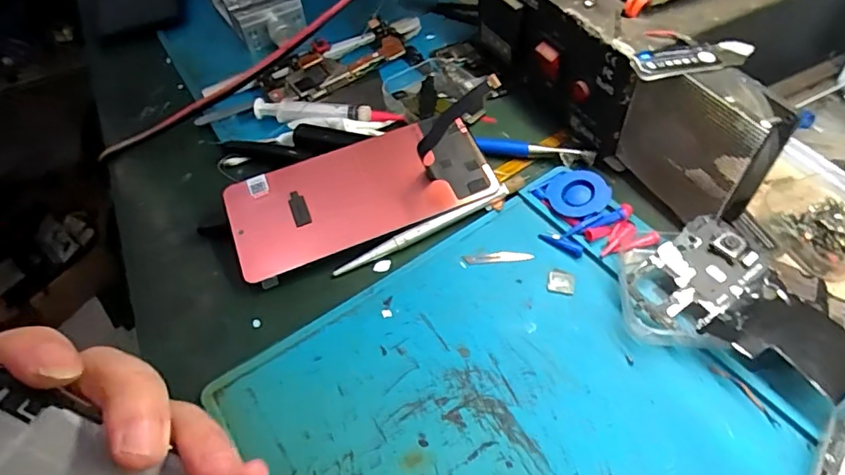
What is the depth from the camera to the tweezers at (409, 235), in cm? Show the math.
Edge pixels: (331, 274), (508, 190)
Real size across the view ≈ 11.7 cm
Apparent size = sqrt((508 - 331)^2 + (274 - 190)^2) = 196 px
Focal length ≈ 530 px
Distance = focal length * real size / apparent size = 530 * 11.7 / 196 = 31.6 cm
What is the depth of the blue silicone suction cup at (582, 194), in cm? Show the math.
Edge pixels: (543, 193), (612, 193)
Real size across the view ≈ 4.2 cm
Apparent size = 612 - 543 = 69 px
Distance = focal length * real size / apparent size = 530 * 4.2 / 69 = 32.3 cm
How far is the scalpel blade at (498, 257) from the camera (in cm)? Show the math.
Edge pixels: (462, 259), (533, 255)
Real size across the view ≈ 4.1 cm
Apparent size = sqrt((533 - 462)^2 + (259 - 255)^2) = 71 px
Distance = focal length * real size / apparent size = 530 * 4.1 / 71 = 30.6 cm
